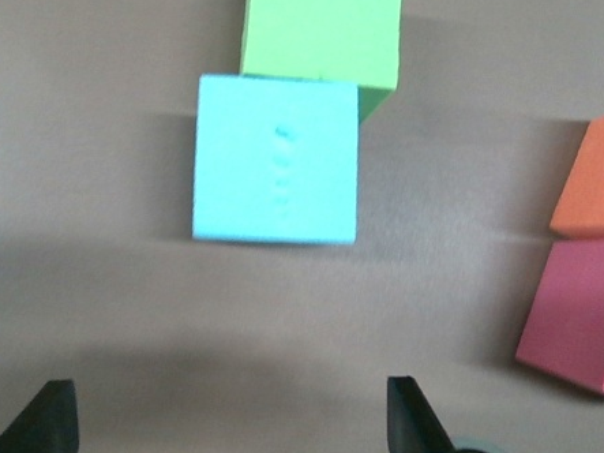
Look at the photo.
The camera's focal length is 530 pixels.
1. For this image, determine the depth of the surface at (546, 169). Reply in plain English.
Depth: 26.8 cm.
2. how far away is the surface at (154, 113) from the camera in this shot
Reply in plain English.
That's 24.7 cm.
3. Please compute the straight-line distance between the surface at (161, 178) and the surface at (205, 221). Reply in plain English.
approx 7.2 cm
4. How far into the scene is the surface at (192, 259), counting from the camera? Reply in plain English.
Looks like 24.6 cm.
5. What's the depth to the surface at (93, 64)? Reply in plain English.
I'd say 24.5 cm.
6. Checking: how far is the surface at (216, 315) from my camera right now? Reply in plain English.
About 24.6 cm from the camera.
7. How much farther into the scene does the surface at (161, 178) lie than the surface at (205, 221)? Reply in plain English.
By about 6.0 cm.
